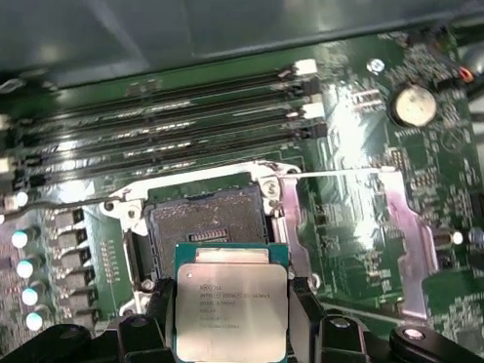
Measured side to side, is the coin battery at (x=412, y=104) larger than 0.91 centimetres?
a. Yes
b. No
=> a
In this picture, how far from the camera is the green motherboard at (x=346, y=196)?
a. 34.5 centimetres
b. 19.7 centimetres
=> b
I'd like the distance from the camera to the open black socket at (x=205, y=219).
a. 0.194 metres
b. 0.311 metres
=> a
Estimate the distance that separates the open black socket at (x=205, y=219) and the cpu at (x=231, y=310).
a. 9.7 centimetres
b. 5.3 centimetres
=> b
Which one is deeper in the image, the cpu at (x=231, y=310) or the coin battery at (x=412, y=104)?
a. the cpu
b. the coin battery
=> b
